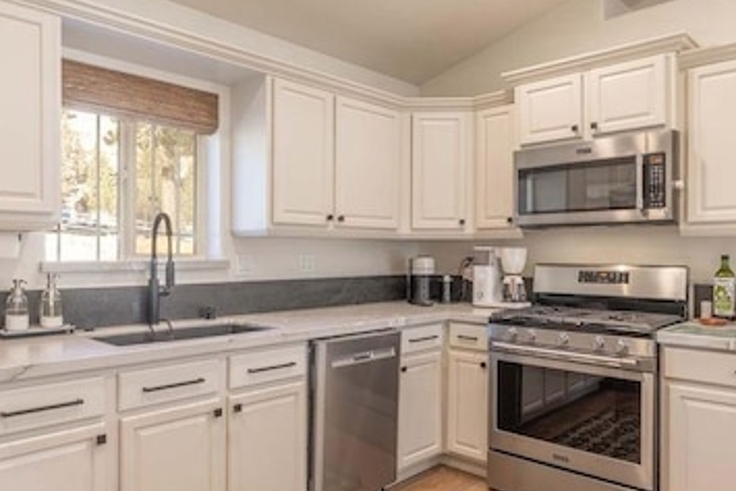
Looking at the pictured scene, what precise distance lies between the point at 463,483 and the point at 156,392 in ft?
6.35

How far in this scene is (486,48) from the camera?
4.03 metres

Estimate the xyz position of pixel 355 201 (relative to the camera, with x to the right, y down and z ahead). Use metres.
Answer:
(-0.09, -0.25, 3.40)

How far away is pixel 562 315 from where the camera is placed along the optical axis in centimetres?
307

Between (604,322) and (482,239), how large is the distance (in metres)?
1.22

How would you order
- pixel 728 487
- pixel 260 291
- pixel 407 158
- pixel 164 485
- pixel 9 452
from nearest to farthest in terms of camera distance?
pixel 9 452
pixel 164 485
pixel 728 487
pixel 260 291
pixel 407 158

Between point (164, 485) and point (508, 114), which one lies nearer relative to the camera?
point (164, 485)

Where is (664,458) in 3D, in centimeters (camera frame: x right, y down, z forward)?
(127, 94, 272)

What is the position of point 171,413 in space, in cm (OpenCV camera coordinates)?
(-72, 61, 203)

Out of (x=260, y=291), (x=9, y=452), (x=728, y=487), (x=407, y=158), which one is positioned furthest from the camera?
(x=407, y=158)

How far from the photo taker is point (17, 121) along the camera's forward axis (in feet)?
6.37

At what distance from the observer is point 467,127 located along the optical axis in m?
3.81

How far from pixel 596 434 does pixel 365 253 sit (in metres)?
1.73

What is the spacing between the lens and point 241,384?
7.51 feet

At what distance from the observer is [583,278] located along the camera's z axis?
3.47 meters

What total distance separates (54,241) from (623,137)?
2.74 meters

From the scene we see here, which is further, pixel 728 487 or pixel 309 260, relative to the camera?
pixel 309 260

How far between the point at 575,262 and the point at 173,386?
2.53m

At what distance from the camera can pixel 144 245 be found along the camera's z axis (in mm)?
2768

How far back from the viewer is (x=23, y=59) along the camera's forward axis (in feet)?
6.43

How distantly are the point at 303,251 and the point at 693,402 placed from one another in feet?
6.69

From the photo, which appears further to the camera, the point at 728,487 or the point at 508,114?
the point at 508,114

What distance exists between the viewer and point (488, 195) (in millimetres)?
3749
